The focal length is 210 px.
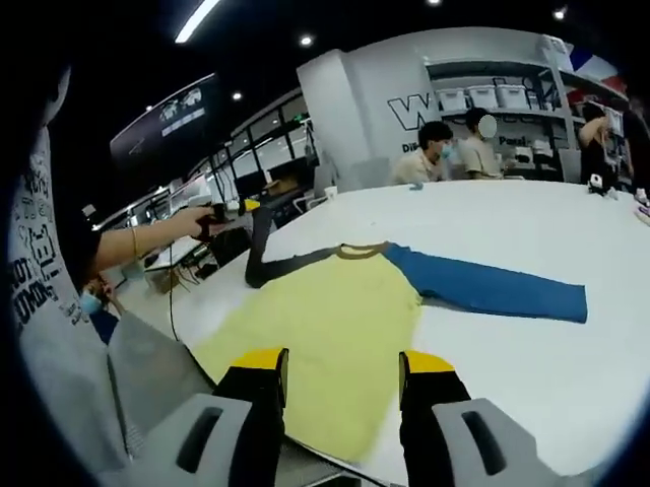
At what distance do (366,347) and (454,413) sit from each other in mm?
232

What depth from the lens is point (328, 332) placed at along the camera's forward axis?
0.314 metres

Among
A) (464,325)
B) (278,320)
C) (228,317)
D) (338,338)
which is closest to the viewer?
(464,325)

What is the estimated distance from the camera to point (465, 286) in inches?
12.00

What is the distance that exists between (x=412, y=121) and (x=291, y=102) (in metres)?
2.379

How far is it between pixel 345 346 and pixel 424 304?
0.444ft

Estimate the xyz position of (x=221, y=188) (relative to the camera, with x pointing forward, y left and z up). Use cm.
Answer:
(498.7, 308.2, 177.4)

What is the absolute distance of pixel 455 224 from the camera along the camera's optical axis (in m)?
0.520

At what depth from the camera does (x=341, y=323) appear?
324 millimetres

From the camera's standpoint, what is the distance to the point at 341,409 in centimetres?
19.3

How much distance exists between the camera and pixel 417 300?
0.311m

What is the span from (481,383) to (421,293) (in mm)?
172

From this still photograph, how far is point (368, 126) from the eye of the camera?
96.77 inches

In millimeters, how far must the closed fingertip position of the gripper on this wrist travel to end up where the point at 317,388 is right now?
152

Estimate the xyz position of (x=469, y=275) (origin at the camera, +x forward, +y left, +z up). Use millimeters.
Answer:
(325, -235, -38)

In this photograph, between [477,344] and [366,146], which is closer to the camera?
[477,344]

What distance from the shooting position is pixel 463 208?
60.7 cm

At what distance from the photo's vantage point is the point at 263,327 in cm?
36.0

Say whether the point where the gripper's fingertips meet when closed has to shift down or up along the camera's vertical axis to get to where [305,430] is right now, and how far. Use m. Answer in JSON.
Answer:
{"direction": "down", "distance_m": 0.138}

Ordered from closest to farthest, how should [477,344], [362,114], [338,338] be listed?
[477,344] < [338,338] < [362,114]

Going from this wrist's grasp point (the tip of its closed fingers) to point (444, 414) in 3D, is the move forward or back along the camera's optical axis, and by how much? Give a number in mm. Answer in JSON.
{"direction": "back", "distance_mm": 79}

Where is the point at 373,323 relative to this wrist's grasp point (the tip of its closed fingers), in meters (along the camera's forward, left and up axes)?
(0.177, -0.043, -0.047)

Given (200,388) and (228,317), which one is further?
(228,317)

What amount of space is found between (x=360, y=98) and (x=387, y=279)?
9.369 ft

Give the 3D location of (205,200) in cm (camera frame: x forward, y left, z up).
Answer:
(41.9, 30.3, 12.4)

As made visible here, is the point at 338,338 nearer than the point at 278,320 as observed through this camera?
Yes

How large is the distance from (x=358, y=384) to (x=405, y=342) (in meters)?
0.083
